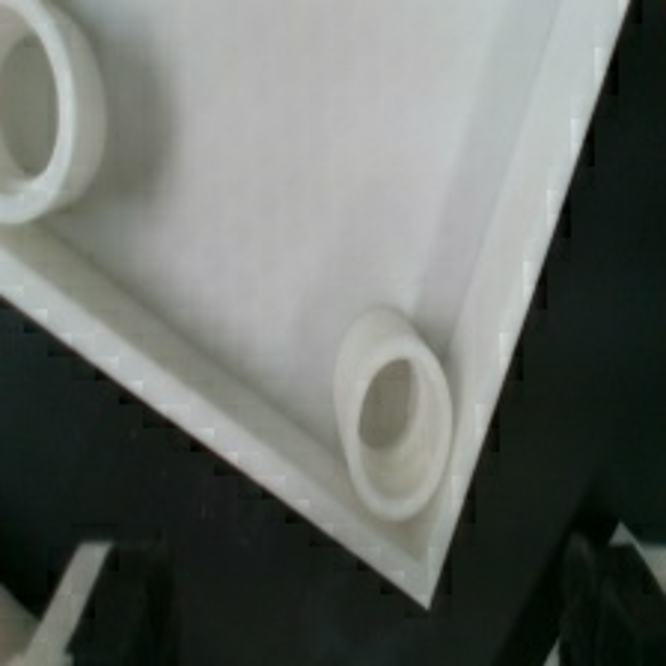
So how far away from us is point (376, 521) in this picture?
[A] 268 millimetres
[B] 142 millimetres
B

How far away does point (429, 388) sit from the point where this was shot?
[A] 146 millimetres
[B] 313 millimetres
[C] 672 millimetres
A

How far is point (429, 450) from where the picture was taken?
[A] 306 millimetres
[B] 68 millimetres
[C] 652 millimetres
[D] 144 millimetres
D

Report the point-to-point distance between point (450, 185) and point (212, 55).
[A] 130 millimetres
[B] 80 millimetres
[C] 212 millimetres
B

Compare the depth of point (376, 364) and point (477, 123); which is closer to the camera?
[A] point (477, 123)
[B] point (376, 364)
B

